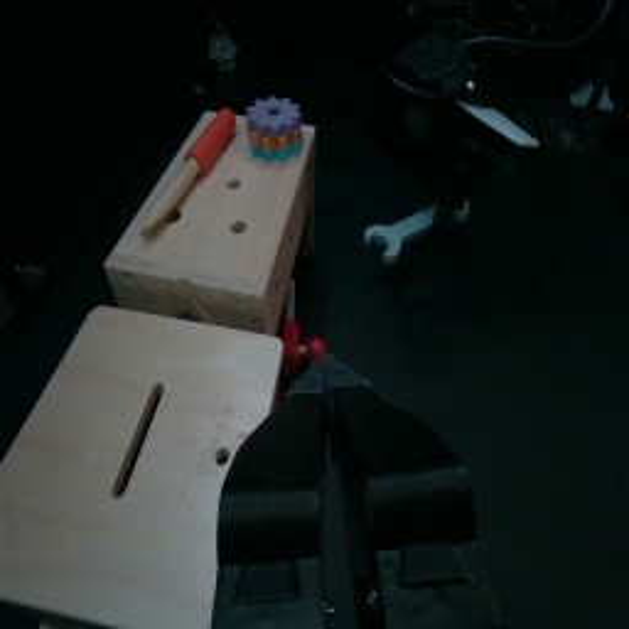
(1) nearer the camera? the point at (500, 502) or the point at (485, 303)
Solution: That would be the point at (500, 502).
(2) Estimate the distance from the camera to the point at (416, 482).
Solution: Approximately 2.6 inches.
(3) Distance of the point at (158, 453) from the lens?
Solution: Roughly 8.8 inches from the viewpoint.
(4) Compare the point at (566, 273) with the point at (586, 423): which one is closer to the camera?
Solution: It's the point at (586, 423).
